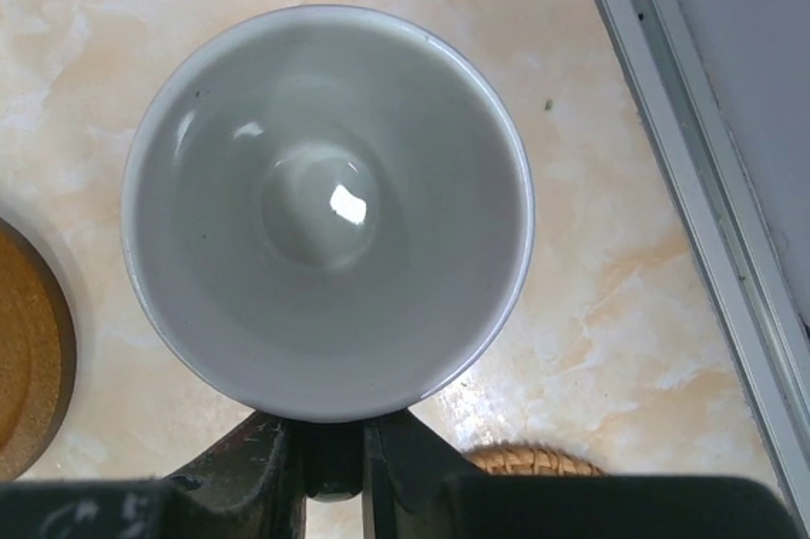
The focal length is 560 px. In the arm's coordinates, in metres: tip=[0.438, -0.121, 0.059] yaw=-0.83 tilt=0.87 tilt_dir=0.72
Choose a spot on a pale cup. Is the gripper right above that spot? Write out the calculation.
Pale cup: at (326, 214)
Where the gripper would land: (340, 378)
Gap right in the image ≈ -0.003 m
Gap up in the image ≈ 0.042 m
Image right, in the arm's axes = (cos(yaw), sin(yaw)) = (cos(-0.83), sin(-0.83)) = (0.675, -0.738)
Image up, in the arm's axes = (-sin(yaw), cos(yaw)) = (0.738, 0.675)
Move = gap right × image right + gap up × image up = -0.003 × (0.675, -0.738) + 0.042 × (0.738, 0.675) = (0.029, 0.031) m
Goal = tip + move = (0.438, -0.121) + (0.029, 0.031) = (0.467, -0.090) m
Distance to move = √(0.029² + 0.031²) = 0.042 m
Lined up (within 0.02 m)? 0.042 ≥ 0.02, so no
